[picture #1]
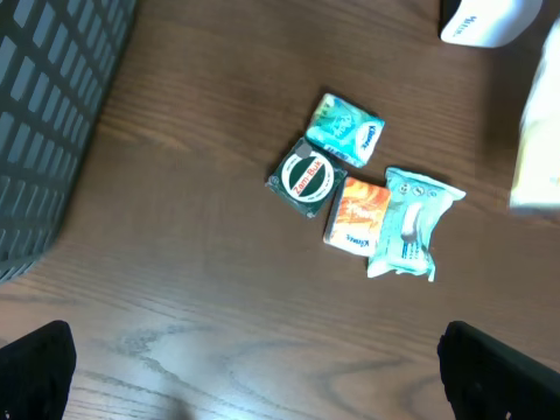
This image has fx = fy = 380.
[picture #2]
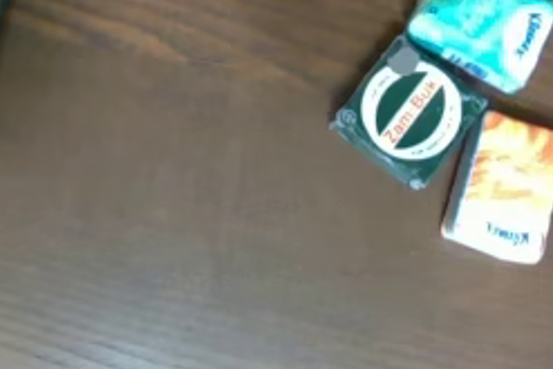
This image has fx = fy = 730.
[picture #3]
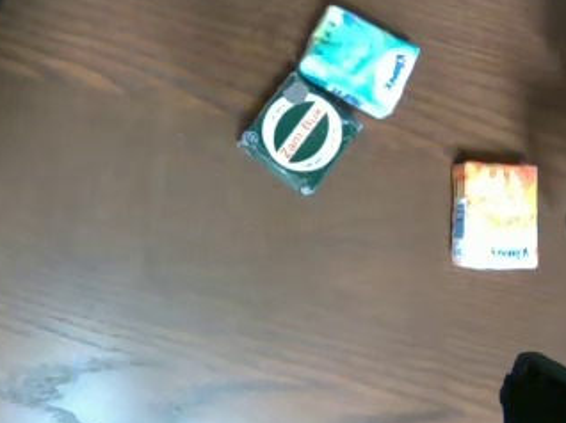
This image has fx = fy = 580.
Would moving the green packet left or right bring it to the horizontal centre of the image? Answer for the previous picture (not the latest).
Left.
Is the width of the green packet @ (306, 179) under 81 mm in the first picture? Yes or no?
Yes.
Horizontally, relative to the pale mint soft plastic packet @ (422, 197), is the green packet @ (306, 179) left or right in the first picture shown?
Left.
